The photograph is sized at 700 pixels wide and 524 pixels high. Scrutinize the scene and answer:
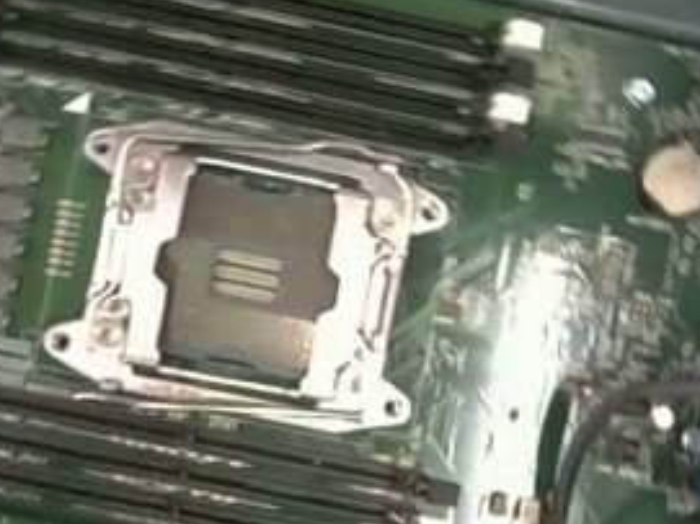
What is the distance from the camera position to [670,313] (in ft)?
1.003

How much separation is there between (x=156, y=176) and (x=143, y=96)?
0.082ft

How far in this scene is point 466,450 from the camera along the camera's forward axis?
0.962 ft

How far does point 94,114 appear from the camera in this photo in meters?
0.285

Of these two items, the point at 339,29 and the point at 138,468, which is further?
the point at 339,29

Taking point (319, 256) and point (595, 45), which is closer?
point (319, 256)

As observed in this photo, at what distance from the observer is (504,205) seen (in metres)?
0.301

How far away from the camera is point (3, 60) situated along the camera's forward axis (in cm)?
28.0

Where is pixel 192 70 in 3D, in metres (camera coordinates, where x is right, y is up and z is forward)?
(-0.045, 0.054, 0.289)

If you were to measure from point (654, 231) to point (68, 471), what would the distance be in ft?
0.596

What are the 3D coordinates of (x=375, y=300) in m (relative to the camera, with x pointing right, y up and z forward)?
(0.007, -0.011, 0.289)

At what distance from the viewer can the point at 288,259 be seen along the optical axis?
28.7 centimetres

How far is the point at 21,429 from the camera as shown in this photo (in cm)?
27.3

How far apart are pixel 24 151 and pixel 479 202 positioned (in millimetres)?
130

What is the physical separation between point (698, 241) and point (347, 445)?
0.118m

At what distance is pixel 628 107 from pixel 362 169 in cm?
8.1

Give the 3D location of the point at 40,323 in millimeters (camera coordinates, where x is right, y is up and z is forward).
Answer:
(-87, -17, 278)

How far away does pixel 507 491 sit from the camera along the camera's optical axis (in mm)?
294

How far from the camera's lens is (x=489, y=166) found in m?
0.301

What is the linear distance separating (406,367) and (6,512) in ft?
0.393

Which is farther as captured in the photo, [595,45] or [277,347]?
[595,45]
